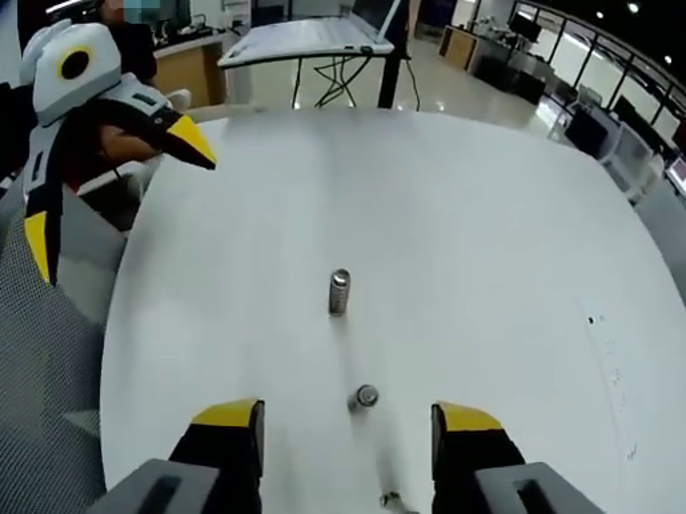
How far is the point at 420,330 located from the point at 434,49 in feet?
20.658

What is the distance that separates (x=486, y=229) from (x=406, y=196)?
114mm

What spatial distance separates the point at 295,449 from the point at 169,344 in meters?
0.146

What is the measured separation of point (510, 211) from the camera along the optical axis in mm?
365

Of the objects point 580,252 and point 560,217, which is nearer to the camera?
point 580,252

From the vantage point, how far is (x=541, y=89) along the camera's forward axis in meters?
3.229

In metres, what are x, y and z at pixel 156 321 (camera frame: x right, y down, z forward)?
(-0.182, 0.059, 0.226)

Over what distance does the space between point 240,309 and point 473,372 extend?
222 mm

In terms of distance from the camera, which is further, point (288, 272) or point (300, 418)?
point (288, 272)

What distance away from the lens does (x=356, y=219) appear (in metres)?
0.320

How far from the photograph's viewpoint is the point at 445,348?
0.777ft

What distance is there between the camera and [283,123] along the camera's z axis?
44.8cm

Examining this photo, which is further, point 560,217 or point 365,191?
point 560,217

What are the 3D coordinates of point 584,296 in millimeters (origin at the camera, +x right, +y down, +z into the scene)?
(339, 45, 288)

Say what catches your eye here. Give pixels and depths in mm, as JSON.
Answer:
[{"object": "bare pin", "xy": [400, 508], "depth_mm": 150}]

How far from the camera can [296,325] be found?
0.787ft

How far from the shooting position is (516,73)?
3215mm

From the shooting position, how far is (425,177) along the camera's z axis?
0.383 meters
